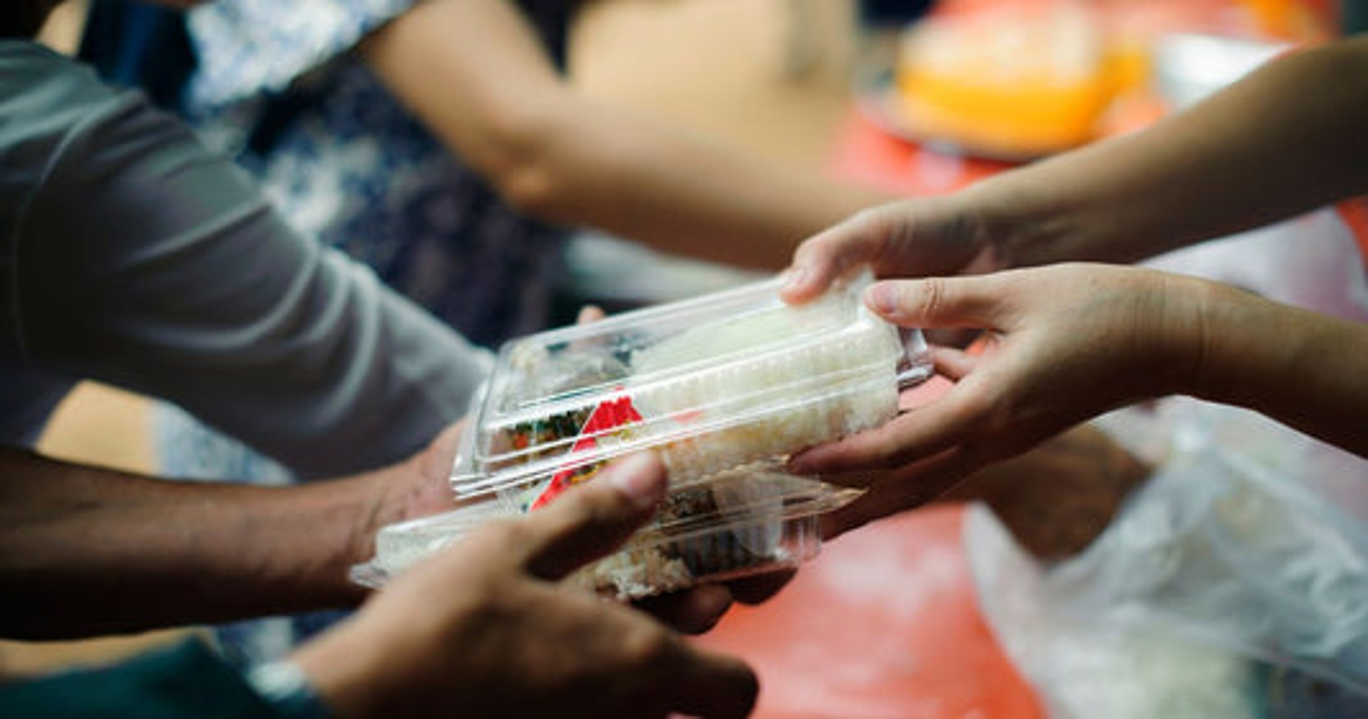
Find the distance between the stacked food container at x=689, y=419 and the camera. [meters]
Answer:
0.361 meters.
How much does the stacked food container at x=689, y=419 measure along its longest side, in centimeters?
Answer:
20.0 centimeters.
